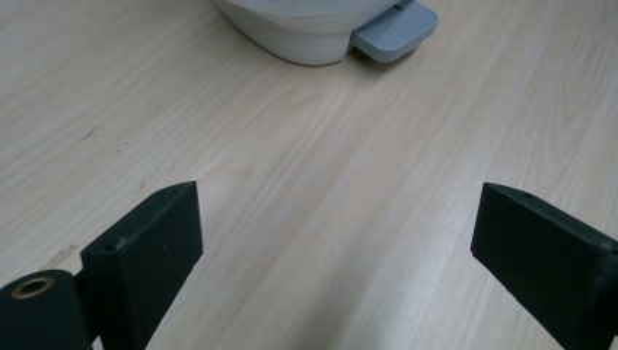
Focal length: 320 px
Now find how far the point at x=427, y=32 is from the pedal at x=394, y=29. Answer: around 0.028 m
Depth difference? the pedal at x=394, y=29 vs. the point at x=231, y=231. Answer: around 0.049 m
Need depth of the point at x=427, y=32 from the camera. Answer: around 0.241 m
Given the point at x=538, y=124 and the point at x=322, y=244, return the one closer to the camera. Answer: the point at x=322, y=244
How much larger is the depth of the point at x=283, y=279 than that of the point at x=188, y=270? Answer: around 0.086 m
What is the distance between the point at x=231, y=231 and the point at x=156, y=118, measured point to point? Answer: around 0.100 m
Give me the depth of the point at x=156, y=118. Answer: around 0.220 m
The point at x=538, y=124 from the point at x=322, y=244, distance? Answer: around 0.190 m
